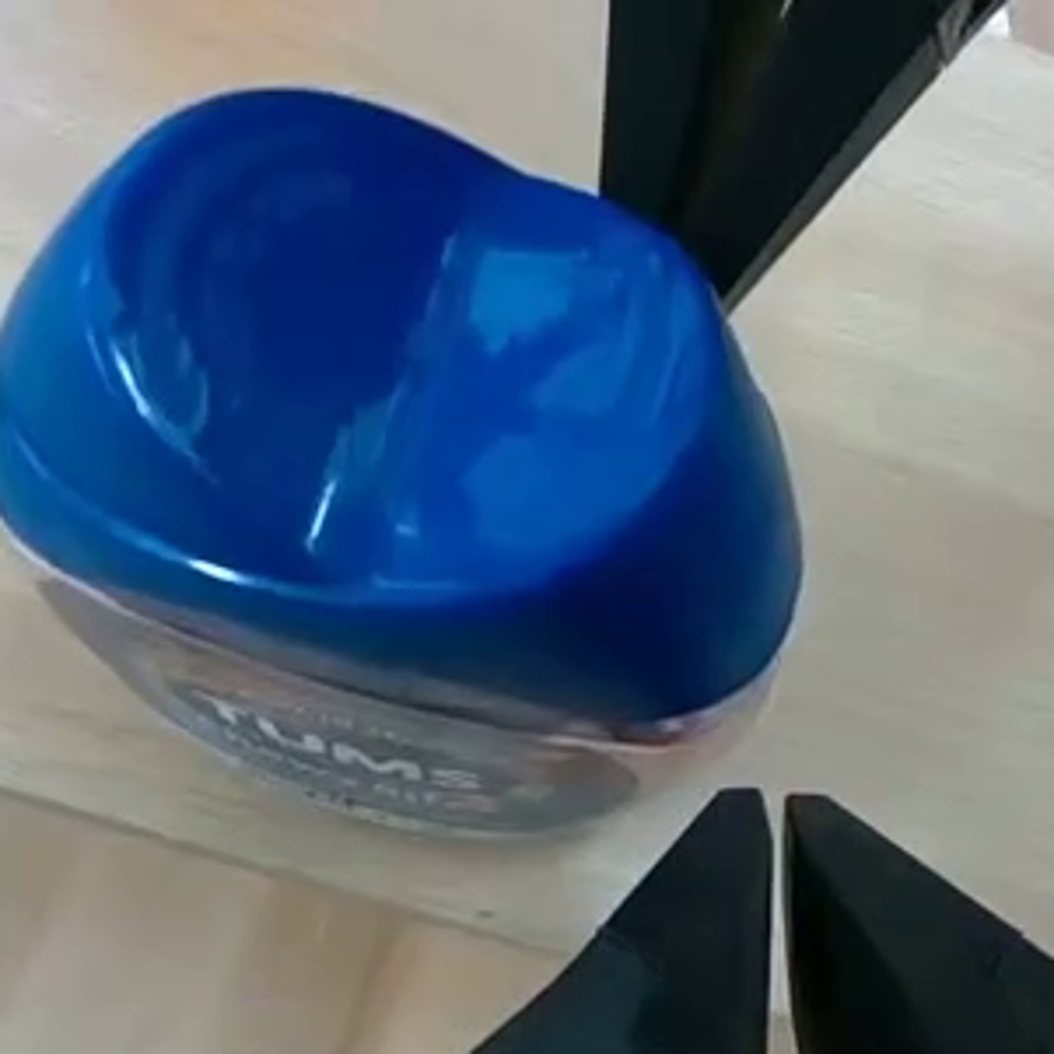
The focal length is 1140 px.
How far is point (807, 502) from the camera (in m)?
0.183
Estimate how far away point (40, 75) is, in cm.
17.5
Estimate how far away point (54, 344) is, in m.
0.071
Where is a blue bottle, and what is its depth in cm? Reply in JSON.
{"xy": [379, 442], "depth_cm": 7.5}
